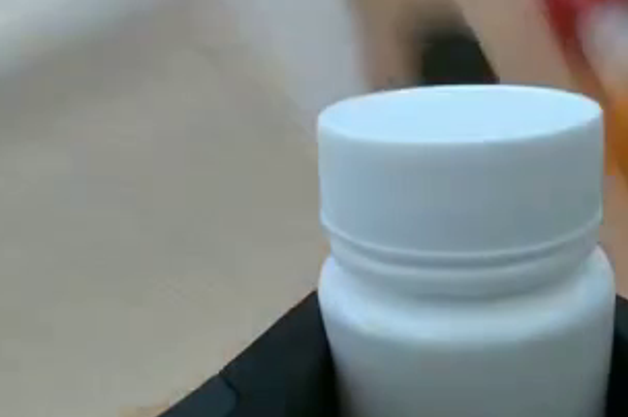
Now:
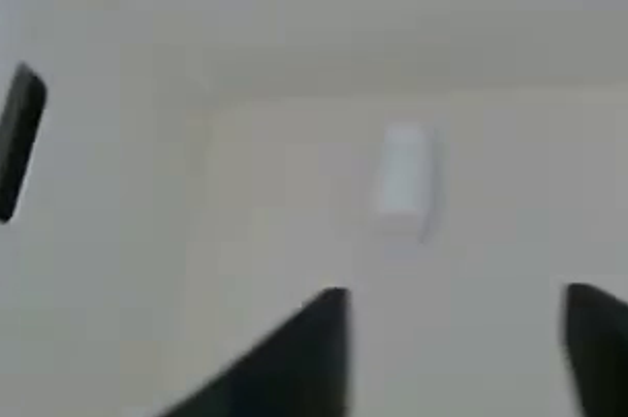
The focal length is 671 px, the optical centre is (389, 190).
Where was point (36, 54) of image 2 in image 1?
out of view
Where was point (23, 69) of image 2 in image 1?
out of view
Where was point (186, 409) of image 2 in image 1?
on the gripper
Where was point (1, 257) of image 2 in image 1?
out of view
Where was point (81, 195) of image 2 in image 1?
out of view
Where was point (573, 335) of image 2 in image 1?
on the gripper
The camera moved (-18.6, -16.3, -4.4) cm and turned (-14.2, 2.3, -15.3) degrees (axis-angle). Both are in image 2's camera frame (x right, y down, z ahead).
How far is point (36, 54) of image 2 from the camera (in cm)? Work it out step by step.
In image 1: out of view, so can't triangulate
Depth ≈ 32.3 cm
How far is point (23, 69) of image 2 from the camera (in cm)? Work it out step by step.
In image 1: out of view, so can't triangulate
Depth ≈ 31.5 cm
